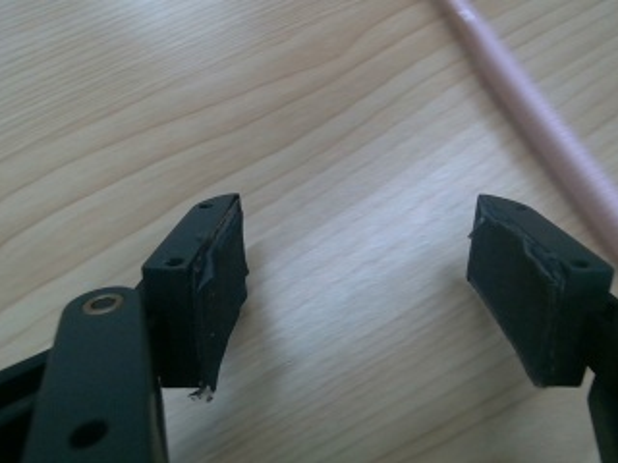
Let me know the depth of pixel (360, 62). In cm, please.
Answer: Roughly 14 centimeters.
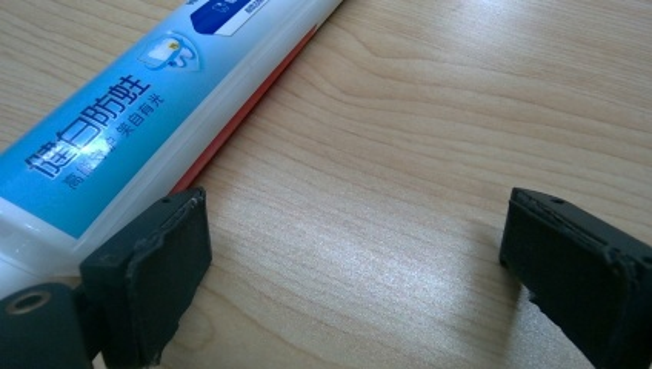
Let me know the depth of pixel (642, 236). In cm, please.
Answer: Roughly 11 centimeters.
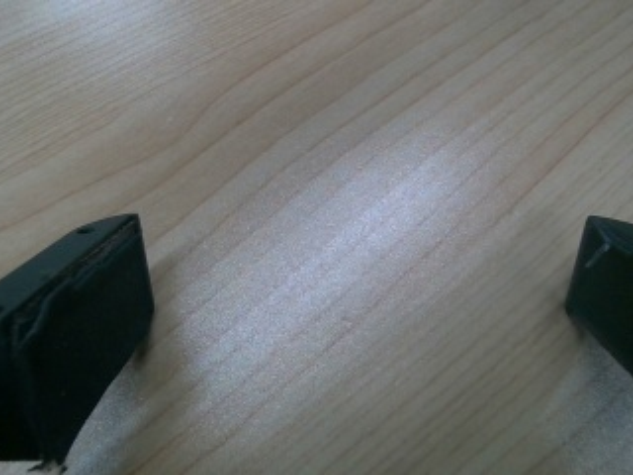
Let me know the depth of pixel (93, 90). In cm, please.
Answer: Roughly 12 centimeters.
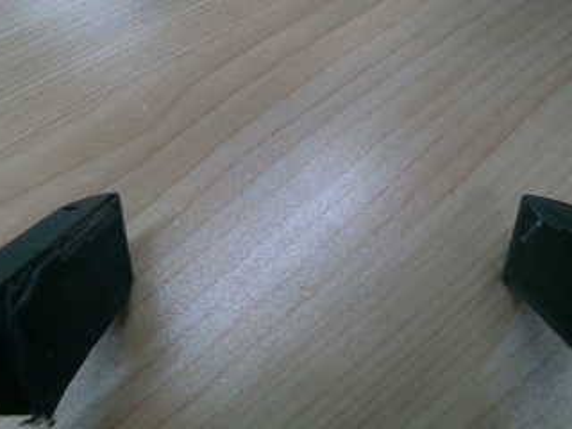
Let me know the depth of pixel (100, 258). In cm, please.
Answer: Roughly 7 centimeters.
